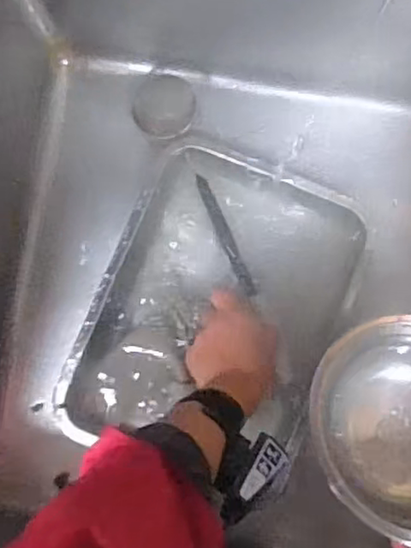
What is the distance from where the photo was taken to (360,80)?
0.719 meters

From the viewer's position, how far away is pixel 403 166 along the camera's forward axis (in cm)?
71.7

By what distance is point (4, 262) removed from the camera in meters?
0.672

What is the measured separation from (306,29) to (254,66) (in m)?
0.076

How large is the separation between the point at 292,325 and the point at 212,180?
182 millimetres

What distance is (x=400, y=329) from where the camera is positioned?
0.540m

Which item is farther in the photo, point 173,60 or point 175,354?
point 173,60

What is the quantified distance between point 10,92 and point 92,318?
0.248m

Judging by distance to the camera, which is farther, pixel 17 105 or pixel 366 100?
pixel 366 100

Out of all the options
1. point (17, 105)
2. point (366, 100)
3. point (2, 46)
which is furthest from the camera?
point (366, 100)

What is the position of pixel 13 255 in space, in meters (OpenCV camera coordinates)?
(-0.208, -0.021, 0.690)

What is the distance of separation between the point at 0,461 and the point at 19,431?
3.5 cm

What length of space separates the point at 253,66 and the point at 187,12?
0.330 feet

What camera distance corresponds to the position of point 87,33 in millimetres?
715

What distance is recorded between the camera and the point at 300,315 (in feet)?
2.283

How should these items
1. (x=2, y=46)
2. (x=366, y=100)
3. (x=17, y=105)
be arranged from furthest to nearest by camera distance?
(x=366, y=100)
(x=17, y=105)
(x=2, y=46)

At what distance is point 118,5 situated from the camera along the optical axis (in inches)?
27.63

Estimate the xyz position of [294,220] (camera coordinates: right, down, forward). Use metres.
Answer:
(0.098, -0.059, 0.688)

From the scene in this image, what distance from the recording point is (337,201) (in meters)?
0.686

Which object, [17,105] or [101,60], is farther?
[101,60]

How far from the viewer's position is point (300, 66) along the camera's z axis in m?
0.735

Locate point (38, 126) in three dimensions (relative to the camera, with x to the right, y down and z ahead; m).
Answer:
(-0.189, -0.167, 0.706)

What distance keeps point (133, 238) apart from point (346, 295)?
9.55 inches
